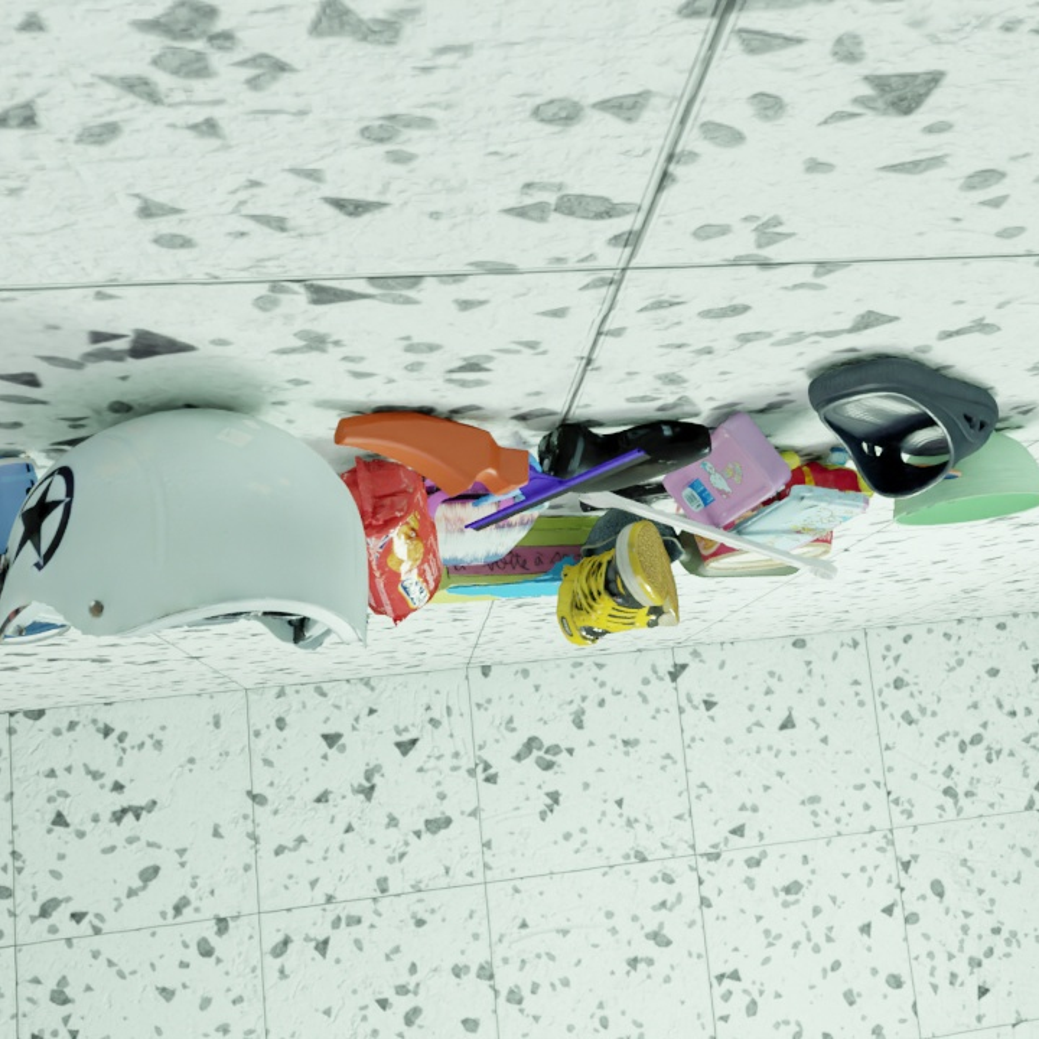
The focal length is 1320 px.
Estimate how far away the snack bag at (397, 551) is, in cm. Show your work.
Edges: (364, 459), (400, 622)
True span across the view ≈ 14.3 cm
Span in the image = √((400 - 364)² + (622 - 459)²) = 167 px
Depth = focal length · true span / span in the image = 1320 · 14.3 / 167 = 113.0 cm
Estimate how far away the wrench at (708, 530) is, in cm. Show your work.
Edges: (585, 494), (836, 573)
True span across the view ≈ 24.2 cm
Span in the image = √((836 - 585)² + (573 - 494)²) = 263 px
Depth = focal length · true span / span in the image = 1320 · 24.2 / 263 = 121.5 cm
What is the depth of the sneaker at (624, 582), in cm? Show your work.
Edges: (556, 611), (676, 583)
True span across the view ≈ 12.5 cm
Span in the image = √((676 - 556)² + (611 - 583)²) = 123 px
Depth = focal length · true span / span in the image = 1320 · 12.5 / 123 = 134.1 cm
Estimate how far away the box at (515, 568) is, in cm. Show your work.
Edges: (434, 601), (596, 518)
True span across the view ≈ 20.0 cm
Span in the image = √((596 - 434)² + (601 - 518)²) = 182 px
Depth = focal length · true span / span in the image = 1320 · 20.0 / 182 = 145.1 cm
